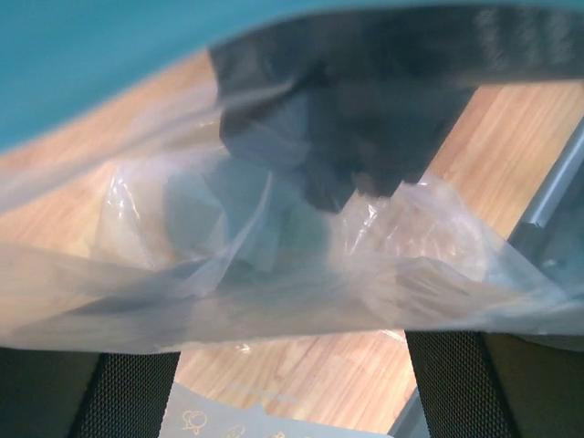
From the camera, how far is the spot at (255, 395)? 20.0 centimeters
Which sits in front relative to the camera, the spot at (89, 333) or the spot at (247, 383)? the spot at (89, 333)
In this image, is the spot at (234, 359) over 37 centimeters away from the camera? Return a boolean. false
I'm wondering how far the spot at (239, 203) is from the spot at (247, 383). 10.2 centimeters
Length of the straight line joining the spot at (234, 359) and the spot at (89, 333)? 13.6 centimeters
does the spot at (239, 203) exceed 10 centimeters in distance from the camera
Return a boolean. true
